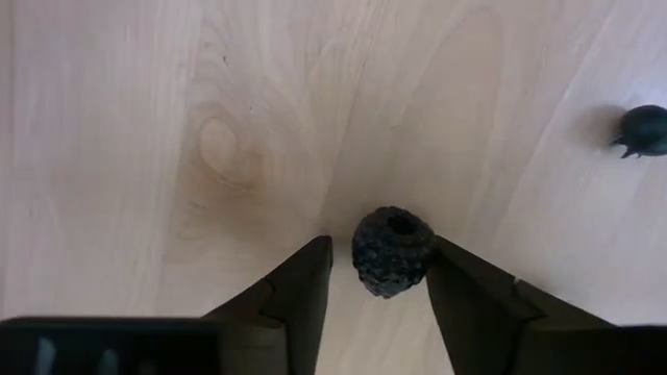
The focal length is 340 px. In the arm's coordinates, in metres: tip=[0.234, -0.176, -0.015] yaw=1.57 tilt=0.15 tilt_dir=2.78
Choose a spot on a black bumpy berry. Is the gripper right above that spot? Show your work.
Black bumpy berry: at (391, 252)
Where the gripper would land: (367, 250)
Gap right in the image ~ 0.003 m
Gap up in the image ~ 0.009 m
Image right, in the arm's axes = (cos(yaw), sin(yaw)) = (cos(1.57), sin(1.57)) = (0.001, 1.000)
Image up, in the arm's axes = (-sin(yaw), cos(yaw)) = (-1.000, 0.001)
Move = gap right * image right + gap up * image up = 0.003 * (0.001, 1.000) + 0.009 * (-1.000, 0.001) = (-0.009, 0.003) m
Goal = tip + move = (0.234, -0.176) + (-0.009, 0.003) = (0.225, -0.173) m
Distance to move = sqrt((-0.009)**2 + 0.003**2) = 0.009 m
Lined up (within 0.02 m)? 0.009 < 0.02, so yes
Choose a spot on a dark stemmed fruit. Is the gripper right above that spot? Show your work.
Dark stemmed fruit: at (646, 130)
Where the gripper would land: (367, 250)
Gap right in the image ~ 0.078 m
Gap up in the image ~ 0.038 m
Image right, in the arm's axes = (cos(yaw), sin(yaw)) = (cos(1.57), sin(1.57)) = (0.001, 1.000)
Image up, in the arm's axes = (-sin(yaw), cos(yaw)) = (-1.000, 0.001)
Move = gap right * image right + gap up * image up = 0.078 * (0.001, 1.000) + 0.038 * (-1.000, 0.001) = (-0.038, 0.078) m
Goal = tip + move = (0.234, -0.176) + (-0.038, 0.078) = (0.196, -0.098) m
Distance to move = sqrt((-0.038)**2 + 0.078**2) = 0.087 m
Lined up (within 0.02 m)? 0.087 >= 0.02, so no
